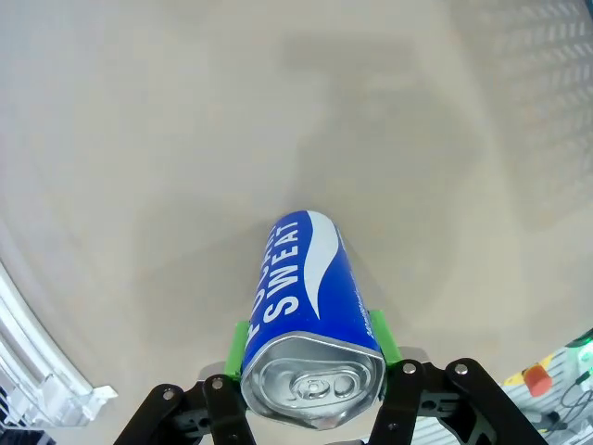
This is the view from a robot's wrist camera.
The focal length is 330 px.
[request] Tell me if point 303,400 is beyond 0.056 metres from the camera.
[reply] Yes
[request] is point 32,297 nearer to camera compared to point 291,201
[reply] No
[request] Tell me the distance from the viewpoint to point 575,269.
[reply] Around 0.236 metres
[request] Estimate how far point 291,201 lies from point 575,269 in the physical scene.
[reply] Around 0.265 metres
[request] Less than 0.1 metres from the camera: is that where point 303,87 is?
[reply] No
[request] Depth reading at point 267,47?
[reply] Around 0.187 metres
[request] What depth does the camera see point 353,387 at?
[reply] Around 0.113 metres
